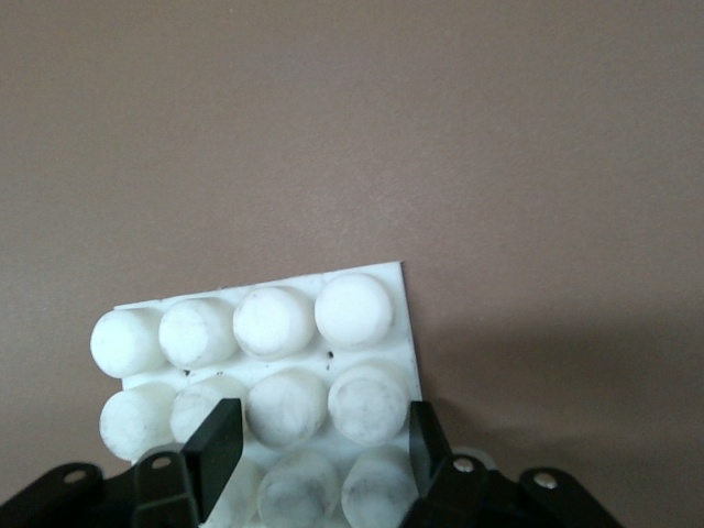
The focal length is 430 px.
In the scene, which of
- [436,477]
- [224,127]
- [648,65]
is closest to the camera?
[436,477]

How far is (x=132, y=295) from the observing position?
0.638 ft

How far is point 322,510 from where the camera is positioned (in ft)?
0.482

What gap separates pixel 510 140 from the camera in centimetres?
15.6

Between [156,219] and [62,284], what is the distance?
2.42 inches

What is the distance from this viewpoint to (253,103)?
183 mm

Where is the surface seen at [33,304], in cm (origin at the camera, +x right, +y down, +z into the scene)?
(-15.9, 1.9, 20.9)

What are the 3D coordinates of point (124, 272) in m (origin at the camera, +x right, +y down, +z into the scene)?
(-0.106, 0.003, 0.196)

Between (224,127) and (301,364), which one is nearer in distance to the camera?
(301,364)

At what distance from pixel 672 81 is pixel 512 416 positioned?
0.127 meters

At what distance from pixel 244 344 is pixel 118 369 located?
0.180ft

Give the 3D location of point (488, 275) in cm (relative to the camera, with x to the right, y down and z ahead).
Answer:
(4.9, 0.4, 15.5)

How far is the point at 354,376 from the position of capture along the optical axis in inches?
5.77

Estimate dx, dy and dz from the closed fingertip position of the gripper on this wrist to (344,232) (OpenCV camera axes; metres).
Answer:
(0.007, -0.073, 0.006)

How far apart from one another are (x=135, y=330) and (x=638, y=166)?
0.632ft

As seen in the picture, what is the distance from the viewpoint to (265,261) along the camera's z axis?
0.178m

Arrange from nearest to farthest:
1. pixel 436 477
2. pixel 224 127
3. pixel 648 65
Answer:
pixel 436 477, pixel 648 65, pixel 224 127

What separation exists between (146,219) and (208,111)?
0.185 feet

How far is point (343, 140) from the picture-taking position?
0.172 metres

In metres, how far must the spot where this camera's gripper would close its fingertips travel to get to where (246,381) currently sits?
0.035

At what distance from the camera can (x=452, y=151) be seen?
161mm

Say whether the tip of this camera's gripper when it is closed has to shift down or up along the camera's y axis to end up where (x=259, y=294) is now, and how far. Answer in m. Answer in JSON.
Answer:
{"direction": "up", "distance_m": 0.050}

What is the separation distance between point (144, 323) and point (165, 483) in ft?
0.262

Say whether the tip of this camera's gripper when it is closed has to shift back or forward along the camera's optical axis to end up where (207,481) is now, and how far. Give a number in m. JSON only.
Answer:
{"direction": "back", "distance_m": 0.042}

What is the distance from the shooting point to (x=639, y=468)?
0.459 feet

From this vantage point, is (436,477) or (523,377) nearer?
(436,477)

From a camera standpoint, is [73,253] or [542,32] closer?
[542,32]
